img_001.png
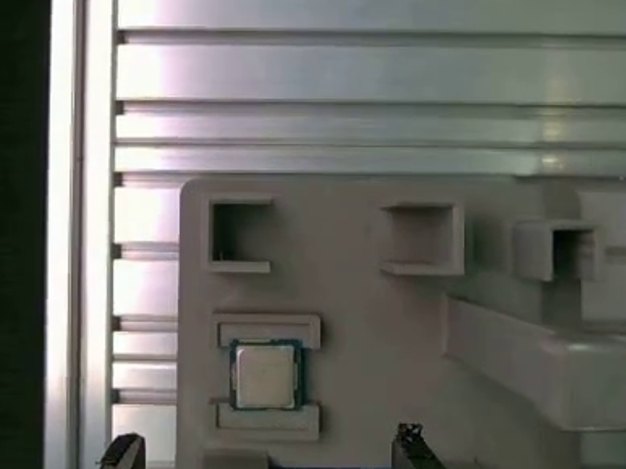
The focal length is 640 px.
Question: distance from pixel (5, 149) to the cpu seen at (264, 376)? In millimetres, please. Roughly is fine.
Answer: approx. 1043 millimetres

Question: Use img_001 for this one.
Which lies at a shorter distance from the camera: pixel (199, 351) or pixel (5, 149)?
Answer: pixel (199, 351)

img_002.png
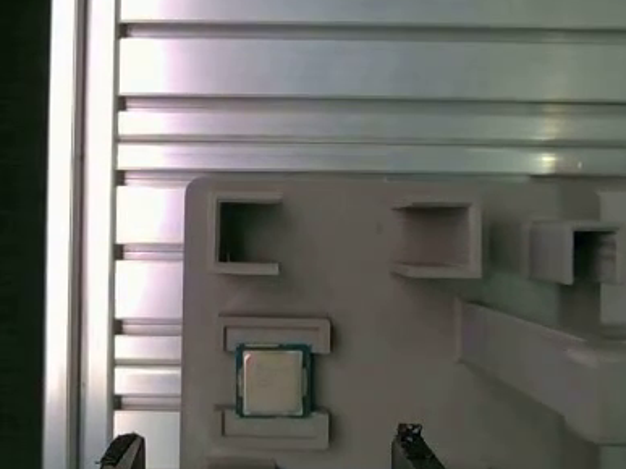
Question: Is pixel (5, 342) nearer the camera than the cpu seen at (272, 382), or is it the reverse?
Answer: the cpu seen at (272, 382)

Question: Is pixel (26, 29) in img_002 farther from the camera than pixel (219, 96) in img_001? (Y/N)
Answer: Y

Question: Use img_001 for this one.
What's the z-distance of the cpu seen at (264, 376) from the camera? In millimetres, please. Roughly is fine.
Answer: approx. 336 millimetres

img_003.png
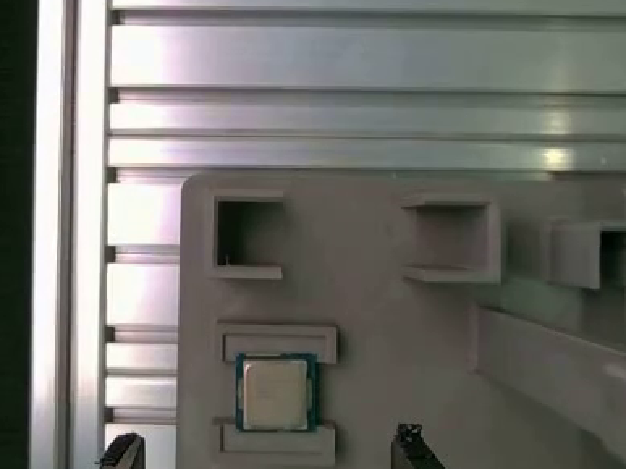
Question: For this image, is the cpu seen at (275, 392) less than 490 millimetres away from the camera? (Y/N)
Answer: Y

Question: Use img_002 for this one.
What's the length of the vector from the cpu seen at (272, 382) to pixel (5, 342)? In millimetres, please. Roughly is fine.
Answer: approx. 1022 millimetres

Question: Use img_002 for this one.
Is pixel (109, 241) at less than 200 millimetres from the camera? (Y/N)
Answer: N

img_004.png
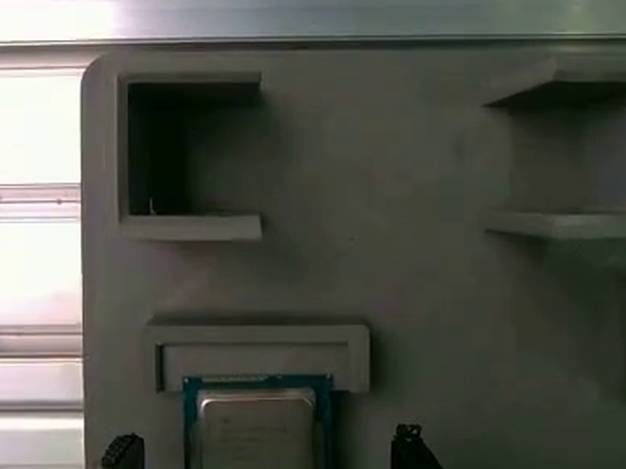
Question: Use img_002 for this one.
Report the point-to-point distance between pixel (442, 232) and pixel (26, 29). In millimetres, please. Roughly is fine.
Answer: approx. 1107 millimetres

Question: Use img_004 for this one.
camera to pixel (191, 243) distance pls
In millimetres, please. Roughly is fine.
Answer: approx. 171 millimetres

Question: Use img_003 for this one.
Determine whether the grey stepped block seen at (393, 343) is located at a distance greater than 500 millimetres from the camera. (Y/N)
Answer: N

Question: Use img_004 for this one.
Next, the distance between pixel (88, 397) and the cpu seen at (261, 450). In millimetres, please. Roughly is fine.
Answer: approx. 50 millimetres

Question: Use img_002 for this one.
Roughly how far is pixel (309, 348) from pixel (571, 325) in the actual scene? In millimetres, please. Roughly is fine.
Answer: approx. 141 millimetres

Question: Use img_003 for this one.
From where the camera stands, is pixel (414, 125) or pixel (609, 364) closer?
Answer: pixel (609, 364)

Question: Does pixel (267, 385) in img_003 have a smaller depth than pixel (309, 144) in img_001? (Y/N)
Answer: Y

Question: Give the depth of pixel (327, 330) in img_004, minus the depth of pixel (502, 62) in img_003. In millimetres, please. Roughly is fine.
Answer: -168 millimetres

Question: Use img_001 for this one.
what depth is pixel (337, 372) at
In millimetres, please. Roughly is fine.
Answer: approx. 355 millimetres

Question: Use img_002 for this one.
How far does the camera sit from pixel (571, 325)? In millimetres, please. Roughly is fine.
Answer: approx. 358 millimetres

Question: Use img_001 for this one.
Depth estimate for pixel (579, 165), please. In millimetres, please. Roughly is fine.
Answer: approx. 376 millimetres

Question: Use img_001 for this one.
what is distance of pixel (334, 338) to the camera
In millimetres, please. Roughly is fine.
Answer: approx. 354 millimetres

